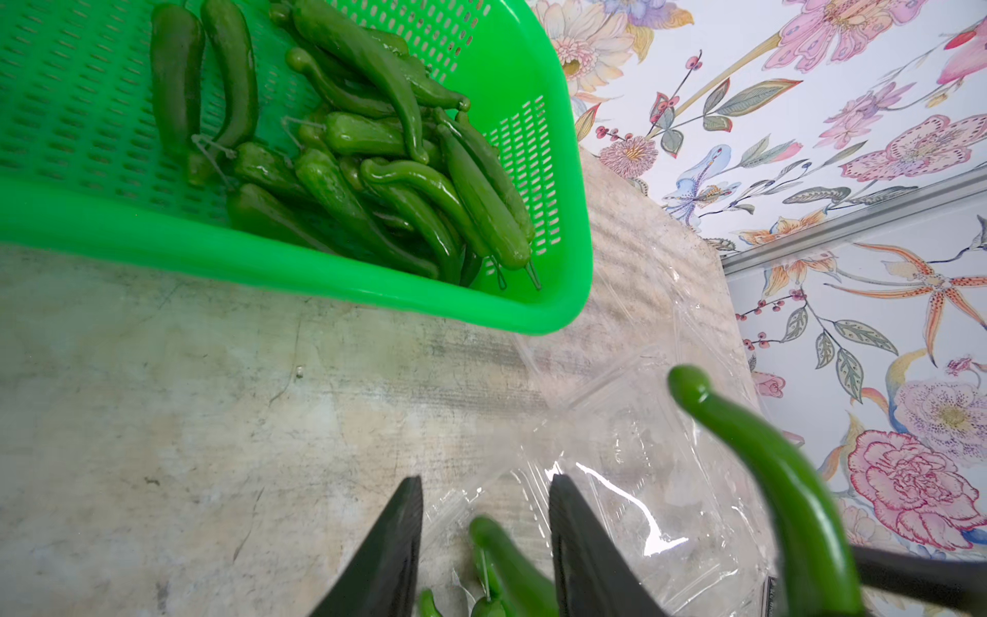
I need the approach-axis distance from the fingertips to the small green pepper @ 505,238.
About 12.9 centimeters along the axis.
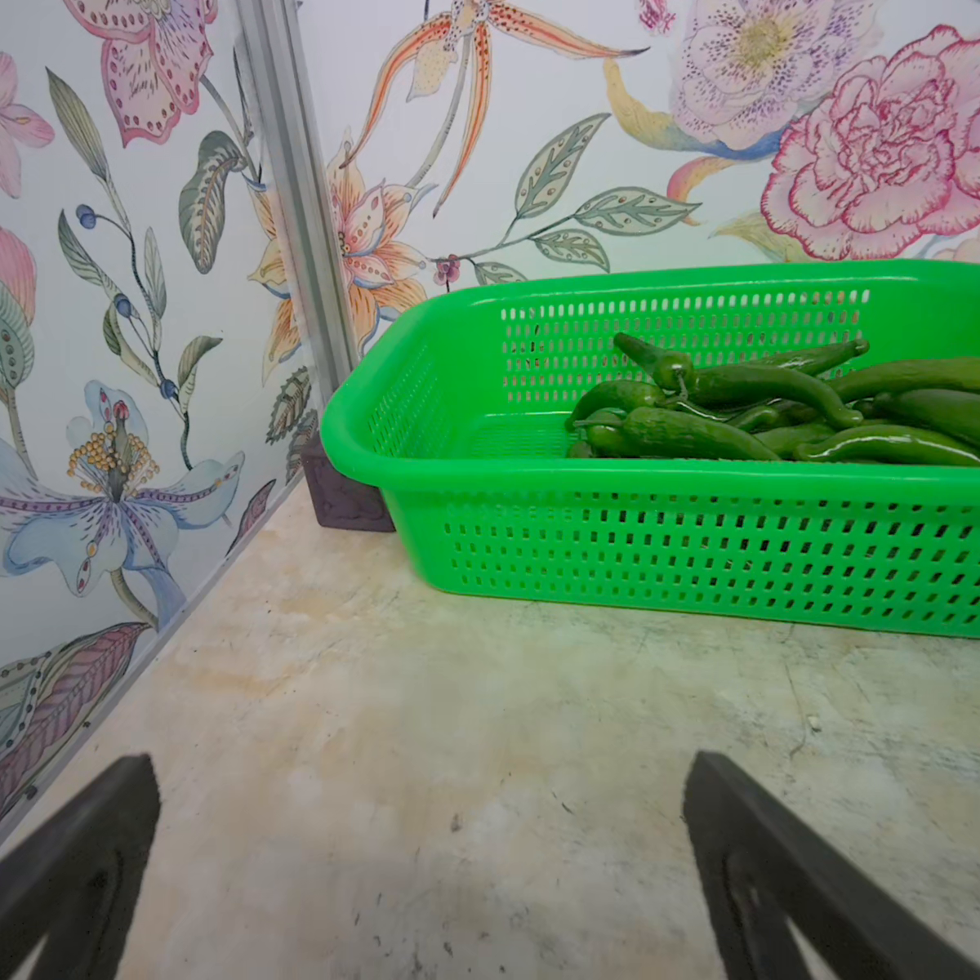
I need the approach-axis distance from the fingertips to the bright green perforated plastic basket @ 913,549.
About 11.0 centimeters along the axis.
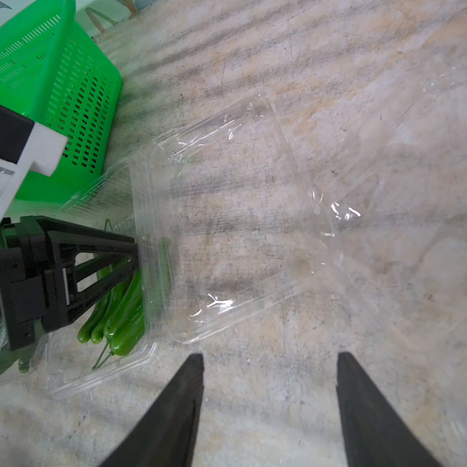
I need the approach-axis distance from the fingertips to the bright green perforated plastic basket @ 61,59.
About 26.6 centimeters along the axis.
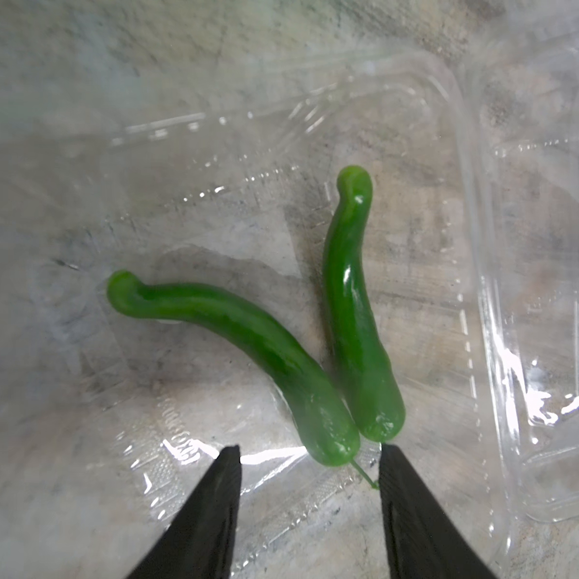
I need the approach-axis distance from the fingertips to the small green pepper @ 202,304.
About 2.7 centimeters along the axis.
